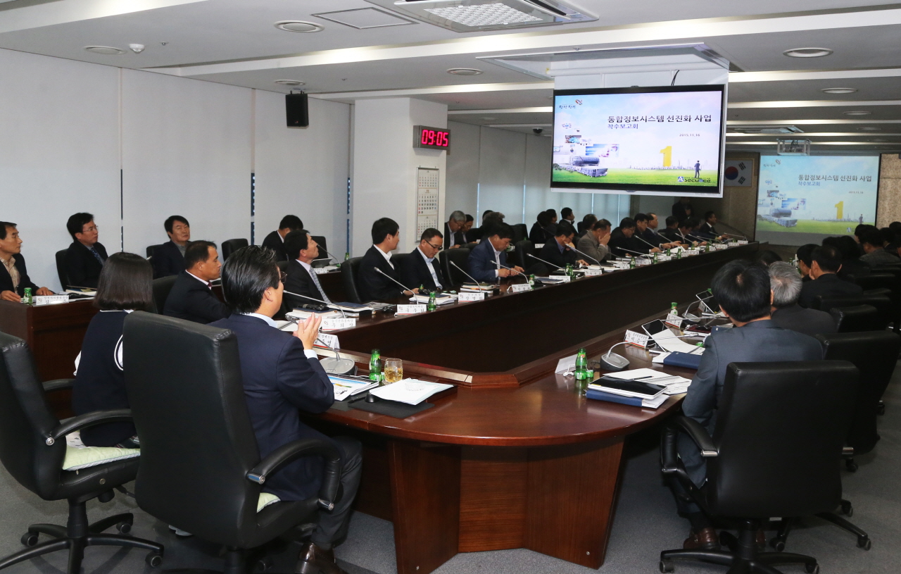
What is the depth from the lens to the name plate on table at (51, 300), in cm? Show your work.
Opposite edges: (33, 301), (69, 298)
Actual size across the line of sight ≈ 20.1 cm
Size in pixels = √((69 - 33)² + (301 - 298)²) = 36 px
Focal length ≈ 730 px
Depth = focal length × actual size / size in pixels = 730 × 20.1 / 36 = 407.6 cm
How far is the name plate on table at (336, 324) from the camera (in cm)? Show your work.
Opposite edges: (320, 325), (356, 322)
Actual size across the line of sight ≈ 17.8 cm
Size in pixels = √((356 - 320)² + (325 - 322)²) = 36 px
Depth = focal length × actual size / size in pixels = 730 × 17.8 / 36 = 360.9 cm
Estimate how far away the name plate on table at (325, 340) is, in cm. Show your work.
Opposite edges: (314, 342), (339, 346)
Actual size across the line of sight ≈ 11.1 cm
Size in pixels = √((339 - 314)² + (346 - 342)²) = 25 px
Depth = focal length × actual size / size in pixels = 730 × 11.1 / 25 = 324.1 cm
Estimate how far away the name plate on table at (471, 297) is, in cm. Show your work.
Opposite edges: (457, 297), (484, 295)
Actual size across the line of sight ≈ 17.8 cm
Size in pixels = √((484 - 457)² + (297 - 295)²) = 27 px
Depth = focal length × actual size / size in pixels = 730 × 17.8 / 27 = 481.3 cm
